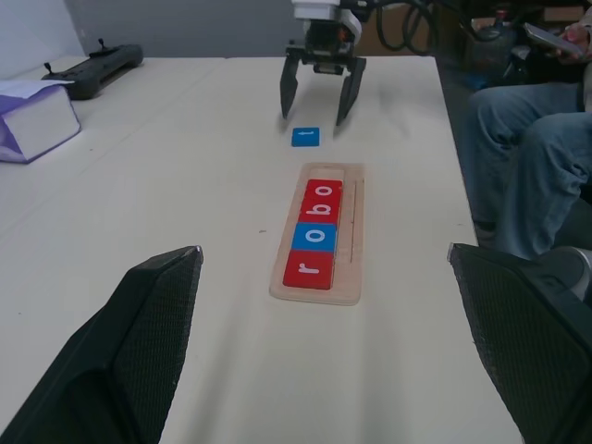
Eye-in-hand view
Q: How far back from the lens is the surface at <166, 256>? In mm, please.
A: ~87 mm
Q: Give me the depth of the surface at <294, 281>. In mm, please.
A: ~252 mm
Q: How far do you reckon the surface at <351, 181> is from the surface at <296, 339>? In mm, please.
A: ~179 mm
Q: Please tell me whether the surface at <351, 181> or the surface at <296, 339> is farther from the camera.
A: The surface at <351, 181>
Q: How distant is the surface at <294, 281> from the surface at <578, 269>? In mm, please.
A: ~327 mm
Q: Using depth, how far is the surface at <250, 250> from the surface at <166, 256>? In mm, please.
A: ~209 mm
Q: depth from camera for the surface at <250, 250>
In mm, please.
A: ~296 mm
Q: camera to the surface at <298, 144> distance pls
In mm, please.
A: ~427 mm
